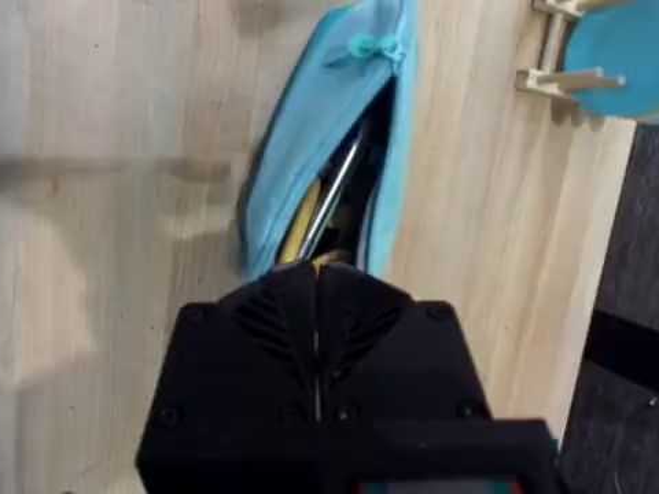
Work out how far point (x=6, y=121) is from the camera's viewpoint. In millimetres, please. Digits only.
289
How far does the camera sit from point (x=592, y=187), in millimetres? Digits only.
515
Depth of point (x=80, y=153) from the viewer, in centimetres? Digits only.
30.9
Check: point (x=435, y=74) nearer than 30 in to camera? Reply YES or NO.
YES.
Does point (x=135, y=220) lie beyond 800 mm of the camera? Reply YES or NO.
NO.
